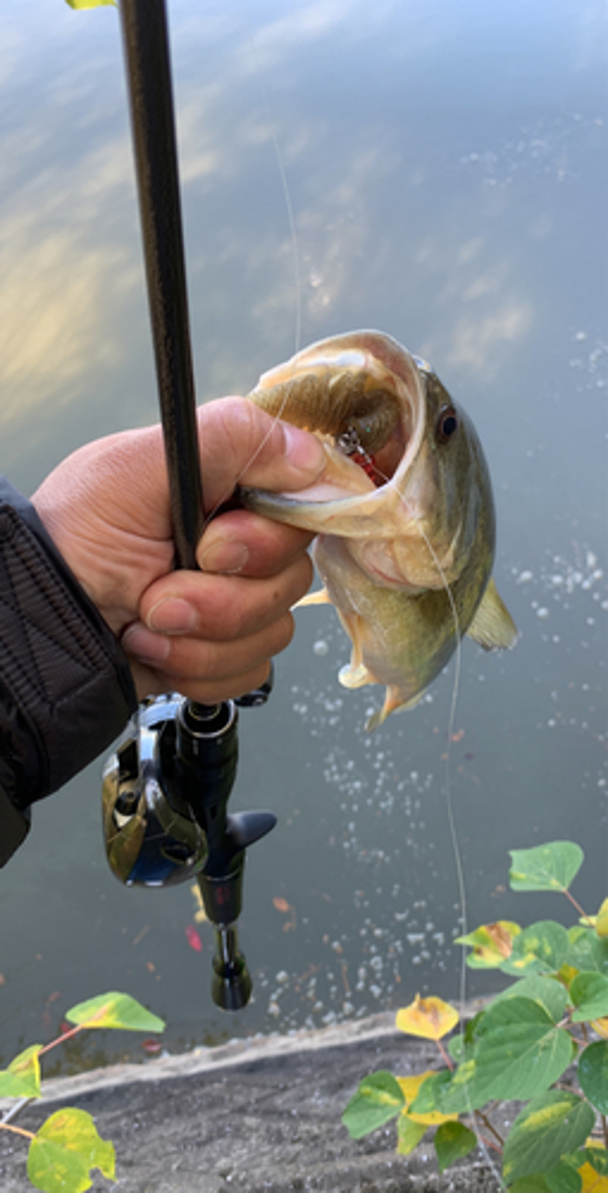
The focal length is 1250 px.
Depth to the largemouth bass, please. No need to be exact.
406 mm
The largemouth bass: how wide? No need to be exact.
80 mm
